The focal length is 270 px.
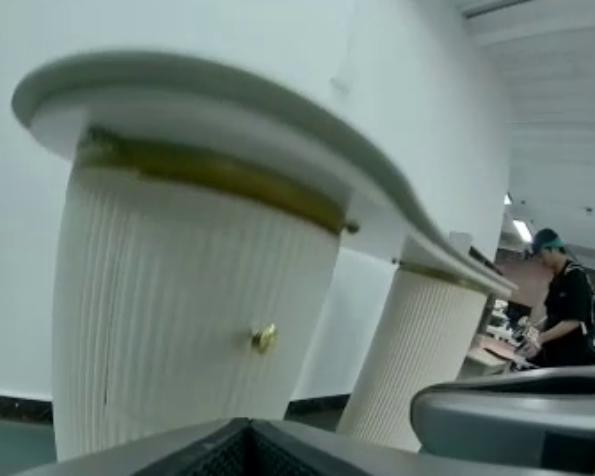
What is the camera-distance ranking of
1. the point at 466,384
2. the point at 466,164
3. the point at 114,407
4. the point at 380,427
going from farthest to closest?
the point at 466,164 > the point at 380,427 > the point at 114,407 > the point at 466,384

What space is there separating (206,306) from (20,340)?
2.288ft

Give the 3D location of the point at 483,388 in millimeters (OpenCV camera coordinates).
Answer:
(89, 64, 103)

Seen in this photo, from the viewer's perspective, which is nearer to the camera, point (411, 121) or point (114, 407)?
point (114, 407)

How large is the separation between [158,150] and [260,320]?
0.548ft

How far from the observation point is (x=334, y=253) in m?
0.322

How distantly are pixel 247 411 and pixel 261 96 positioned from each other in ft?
0.904

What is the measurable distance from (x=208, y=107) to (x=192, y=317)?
153mm

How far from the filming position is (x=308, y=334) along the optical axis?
30.0 centimetres

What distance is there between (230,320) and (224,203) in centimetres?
9.7

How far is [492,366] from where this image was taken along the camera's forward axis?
1.194m

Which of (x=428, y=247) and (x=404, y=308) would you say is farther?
(x=404, y=308)

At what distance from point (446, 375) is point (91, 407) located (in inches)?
33.36

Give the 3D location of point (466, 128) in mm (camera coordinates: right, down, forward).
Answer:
(1043, -693, 1566)

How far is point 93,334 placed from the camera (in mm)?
185

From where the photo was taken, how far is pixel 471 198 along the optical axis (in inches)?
66.02

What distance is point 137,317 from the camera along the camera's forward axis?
0.606 feet

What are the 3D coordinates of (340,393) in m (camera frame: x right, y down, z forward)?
(0.223, 0.716, 1.131)

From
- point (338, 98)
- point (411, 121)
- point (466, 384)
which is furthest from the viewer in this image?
point (411, 121)

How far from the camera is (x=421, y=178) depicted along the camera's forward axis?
51.08 inches

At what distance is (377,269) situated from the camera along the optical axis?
1137 millimetres

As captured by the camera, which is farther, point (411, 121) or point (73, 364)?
point (411, 121)

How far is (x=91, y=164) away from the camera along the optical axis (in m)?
0.198
